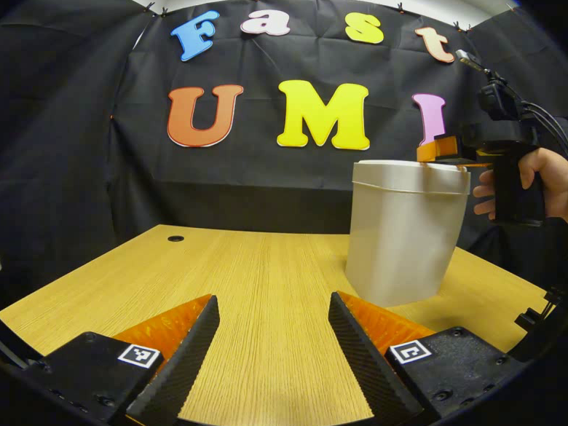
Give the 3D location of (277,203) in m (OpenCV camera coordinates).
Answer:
(-0.021, -0.037, 0.795)

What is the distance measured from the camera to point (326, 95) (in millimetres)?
732

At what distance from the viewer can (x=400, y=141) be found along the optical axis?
73.8 cm

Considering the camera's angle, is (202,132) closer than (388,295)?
No

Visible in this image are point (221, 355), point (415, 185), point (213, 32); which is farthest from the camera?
point (213, 32)

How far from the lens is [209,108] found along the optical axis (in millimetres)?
739

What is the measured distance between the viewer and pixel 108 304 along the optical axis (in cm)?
27.4

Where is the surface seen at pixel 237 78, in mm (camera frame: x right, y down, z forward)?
(-171, -573, 727)

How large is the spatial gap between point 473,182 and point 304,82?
79.2cm

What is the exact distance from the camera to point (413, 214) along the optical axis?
31.7 cm

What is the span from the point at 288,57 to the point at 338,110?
12.42 inches

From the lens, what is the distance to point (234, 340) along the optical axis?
0.870 ft

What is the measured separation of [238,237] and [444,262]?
577 millimetres

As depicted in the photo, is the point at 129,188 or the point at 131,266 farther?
the point at 129,188

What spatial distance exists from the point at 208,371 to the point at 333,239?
632mm

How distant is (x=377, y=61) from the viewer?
69.7 cm

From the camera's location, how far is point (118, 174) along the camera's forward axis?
728 millimetres

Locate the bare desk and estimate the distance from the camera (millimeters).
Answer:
[248,276], 465 millimeters
